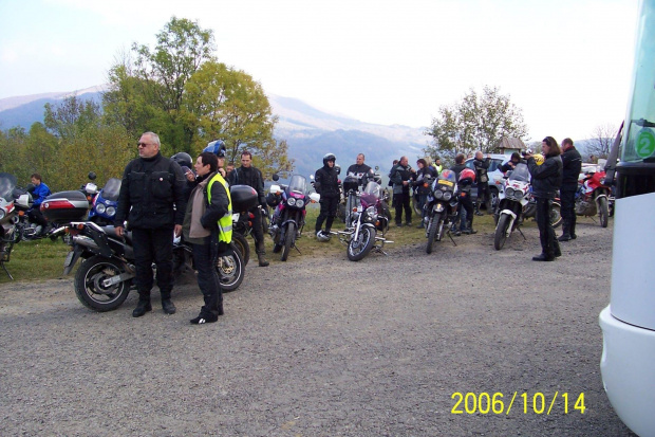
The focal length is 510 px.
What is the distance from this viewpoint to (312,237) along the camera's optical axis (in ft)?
37.6

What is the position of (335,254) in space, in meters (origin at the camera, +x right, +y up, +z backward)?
(0.15, -0.69, -9.68)

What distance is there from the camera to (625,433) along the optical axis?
9.65ft

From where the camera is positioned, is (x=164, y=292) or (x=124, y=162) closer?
(x=164, y=292)

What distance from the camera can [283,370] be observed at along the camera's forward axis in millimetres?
3979

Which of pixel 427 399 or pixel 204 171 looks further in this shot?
pixel 204 171

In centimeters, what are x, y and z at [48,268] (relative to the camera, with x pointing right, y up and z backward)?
(-477, -85, -865)

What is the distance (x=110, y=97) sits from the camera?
46250 millimetres

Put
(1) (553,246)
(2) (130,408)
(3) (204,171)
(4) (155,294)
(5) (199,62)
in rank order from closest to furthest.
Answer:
(2) (130,408) < (3) (204,171) < (4) (155,294) < (1) (553,246) < (5) (199,62)

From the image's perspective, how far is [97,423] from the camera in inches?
126

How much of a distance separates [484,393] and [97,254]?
4.33 metres

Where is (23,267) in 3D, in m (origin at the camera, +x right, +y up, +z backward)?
(-5.18, -0.83, -8.65)

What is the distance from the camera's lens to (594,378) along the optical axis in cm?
370

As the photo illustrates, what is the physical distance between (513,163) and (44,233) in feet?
37.6

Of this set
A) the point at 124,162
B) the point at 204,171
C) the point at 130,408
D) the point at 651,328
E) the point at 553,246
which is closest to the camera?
the point at 651,328

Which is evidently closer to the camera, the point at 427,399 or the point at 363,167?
the point at 427,399

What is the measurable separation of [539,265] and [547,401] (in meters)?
5.09

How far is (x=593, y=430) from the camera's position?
2986mm

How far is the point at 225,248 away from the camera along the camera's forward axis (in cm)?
561

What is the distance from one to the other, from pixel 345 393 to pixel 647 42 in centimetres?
276

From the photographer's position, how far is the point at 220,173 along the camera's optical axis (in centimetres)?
595

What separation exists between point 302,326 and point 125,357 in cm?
167

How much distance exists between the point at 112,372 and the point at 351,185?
6917 mm
